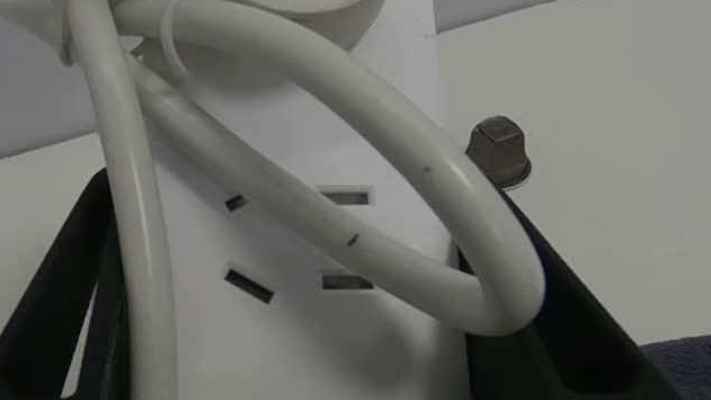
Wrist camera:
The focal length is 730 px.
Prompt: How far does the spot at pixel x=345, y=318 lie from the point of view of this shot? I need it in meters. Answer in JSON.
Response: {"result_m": 0.116}

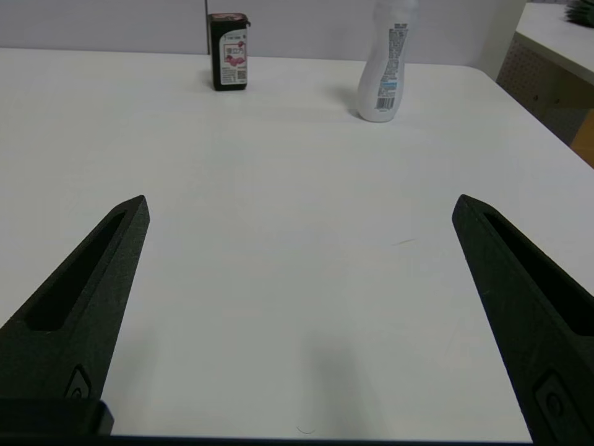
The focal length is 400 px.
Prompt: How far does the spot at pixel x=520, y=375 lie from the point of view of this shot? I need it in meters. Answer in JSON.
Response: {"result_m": 0.087}

